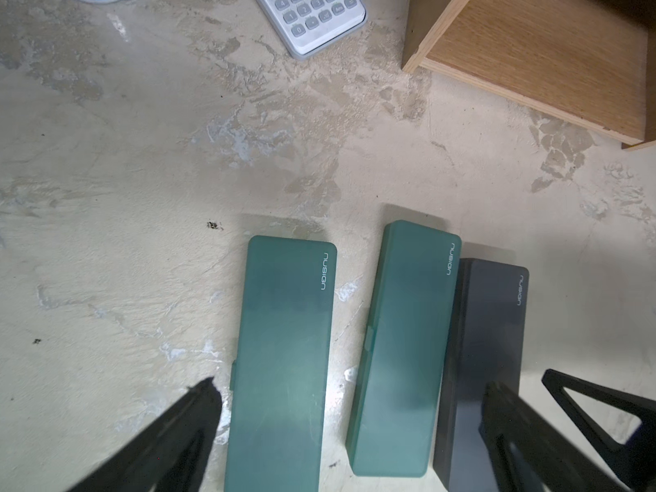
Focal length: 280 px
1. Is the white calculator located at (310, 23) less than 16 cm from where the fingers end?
no
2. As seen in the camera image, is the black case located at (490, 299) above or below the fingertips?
In the camera image, the black case located at (490, 299) is above the fingertips.
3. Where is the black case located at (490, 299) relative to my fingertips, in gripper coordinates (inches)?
The TCP reaches the black case located at (490, 299) after a tool-frame translation of 5.0 in right, 2.9 in down and 5.5 in forward.
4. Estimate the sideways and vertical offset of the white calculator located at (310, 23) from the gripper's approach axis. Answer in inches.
In the end effector's frame, pointing the fingers straight at the white calculator located at (310, 23) calls for a shift of 1.4 in left and 5.3 in up.
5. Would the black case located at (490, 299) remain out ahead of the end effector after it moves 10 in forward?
no
